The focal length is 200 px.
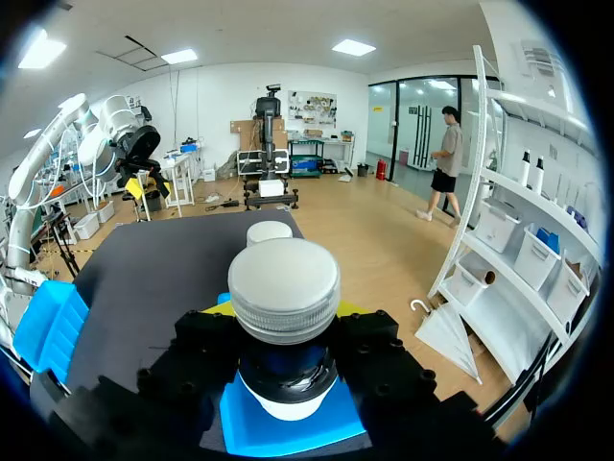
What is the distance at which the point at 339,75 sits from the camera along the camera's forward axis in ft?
11.759

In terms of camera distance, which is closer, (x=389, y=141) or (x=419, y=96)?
(x=419, y=96)

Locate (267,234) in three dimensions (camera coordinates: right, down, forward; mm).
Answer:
(-24, 8, 167)

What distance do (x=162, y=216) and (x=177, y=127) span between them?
2.215m

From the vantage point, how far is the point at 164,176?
235.6 cm

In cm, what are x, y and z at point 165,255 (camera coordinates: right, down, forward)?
(-33.5, 7.9, 44.1)

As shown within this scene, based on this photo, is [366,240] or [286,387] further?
[366,240]

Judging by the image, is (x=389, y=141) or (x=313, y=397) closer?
(x=313, y=397)

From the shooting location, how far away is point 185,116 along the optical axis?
3238 millimetres

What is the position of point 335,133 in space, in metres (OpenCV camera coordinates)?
(0.888, -2.067, 4.227)

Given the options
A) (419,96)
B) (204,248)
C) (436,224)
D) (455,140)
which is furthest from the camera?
(419,96)

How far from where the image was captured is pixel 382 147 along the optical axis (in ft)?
13.012

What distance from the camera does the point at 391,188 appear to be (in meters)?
3.482

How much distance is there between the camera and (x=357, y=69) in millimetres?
3420

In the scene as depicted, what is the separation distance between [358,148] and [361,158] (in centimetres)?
27.5

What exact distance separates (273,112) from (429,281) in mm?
2383

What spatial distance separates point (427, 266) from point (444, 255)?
360 millimetres

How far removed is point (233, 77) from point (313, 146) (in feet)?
7.449

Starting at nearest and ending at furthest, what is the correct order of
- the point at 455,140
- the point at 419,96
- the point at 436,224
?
the point at 455,140 → the point at 436,224 → the point at 419,96

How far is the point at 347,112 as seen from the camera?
4046 mm

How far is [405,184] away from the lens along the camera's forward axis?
3.539 meters

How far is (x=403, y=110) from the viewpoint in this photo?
3119mm

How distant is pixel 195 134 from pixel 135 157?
3.947 m
